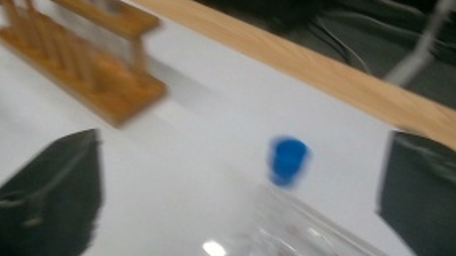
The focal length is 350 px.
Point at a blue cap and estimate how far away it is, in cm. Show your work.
Position in the image: (287, 158)
Edges: (277, 185), (294, 137)
Apparent size = √((294 − 277)² + (185 − 137)²) = 51 px
Real size ≈ 2.3 cm
Distance = focal length × real size / apparent size = 350 × 2.3 / 51 = 15.8 cm
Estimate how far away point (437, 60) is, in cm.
152.4
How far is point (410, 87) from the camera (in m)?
1.381
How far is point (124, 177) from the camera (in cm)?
28.4
